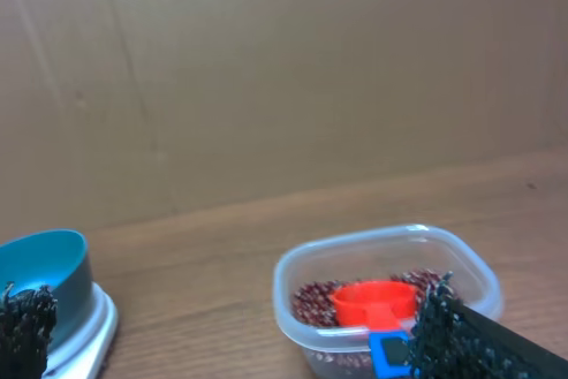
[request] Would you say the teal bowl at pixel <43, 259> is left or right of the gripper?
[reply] left
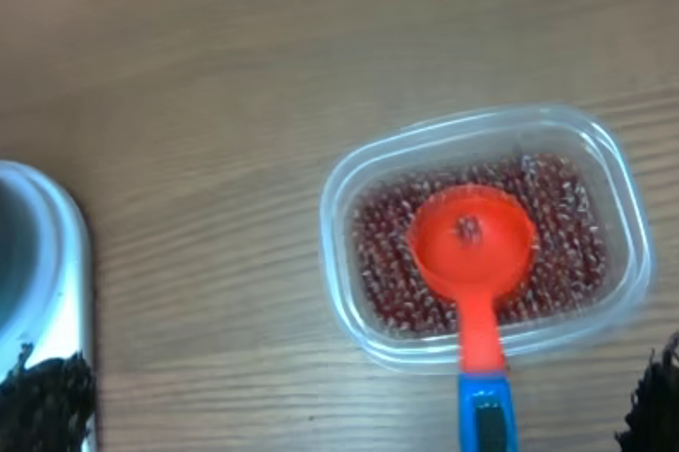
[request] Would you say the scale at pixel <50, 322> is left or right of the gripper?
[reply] left
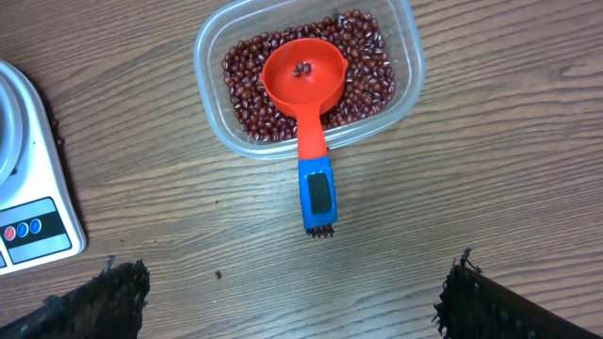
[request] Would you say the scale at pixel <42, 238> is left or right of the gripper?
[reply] left
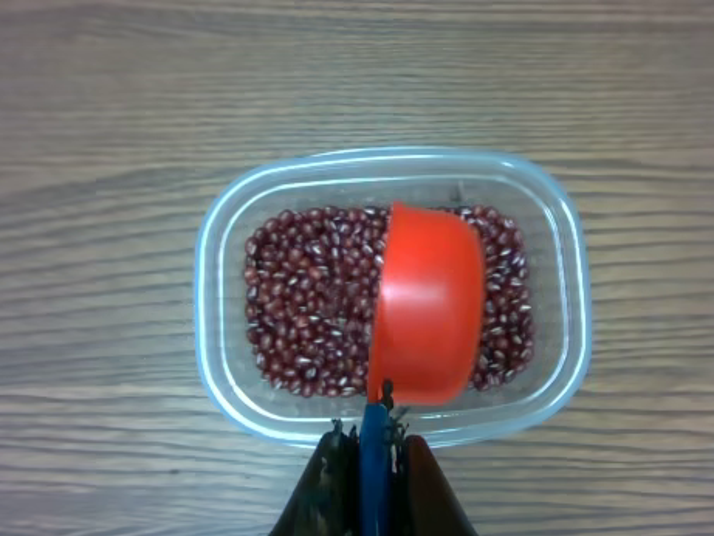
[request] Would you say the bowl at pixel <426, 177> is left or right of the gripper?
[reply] right
